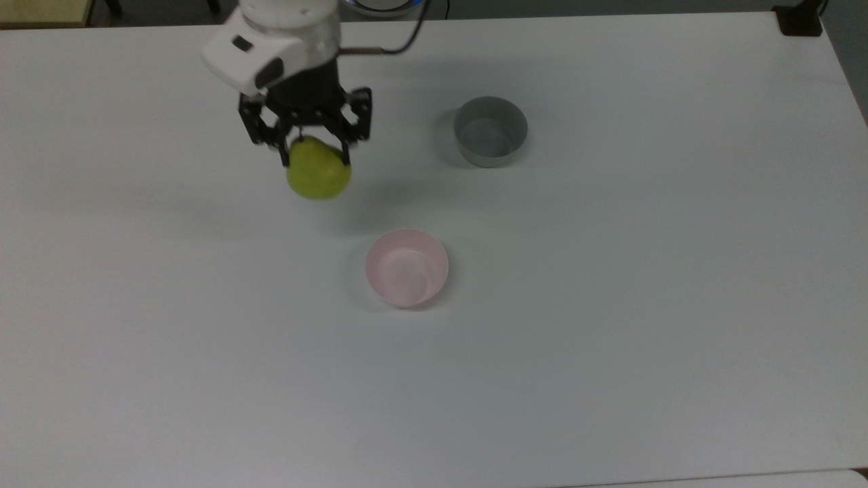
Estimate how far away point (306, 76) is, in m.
0.580
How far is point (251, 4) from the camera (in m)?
0.514
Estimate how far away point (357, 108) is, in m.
0.659
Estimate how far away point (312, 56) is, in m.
0.555
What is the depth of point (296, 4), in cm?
51.0
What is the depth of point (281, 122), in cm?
67.4
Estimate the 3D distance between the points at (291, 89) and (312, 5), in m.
0.097
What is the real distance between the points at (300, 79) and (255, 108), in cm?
9.5
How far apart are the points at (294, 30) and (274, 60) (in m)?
0.031
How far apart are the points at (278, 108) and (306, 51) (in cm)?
11.2
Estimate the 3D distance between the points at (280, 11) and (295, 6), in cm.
1.4
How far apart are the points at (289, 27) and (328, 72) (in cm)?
7.9
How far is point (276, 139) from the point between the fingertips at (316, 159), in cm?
6.5
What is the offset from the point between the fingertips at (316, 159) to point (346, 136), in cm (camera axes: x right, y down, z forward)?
4.4, -2.0, -4.6
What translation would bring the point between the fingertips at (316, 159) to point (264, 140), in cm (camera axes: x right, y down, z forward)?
-5.0, -1.5, -4.5
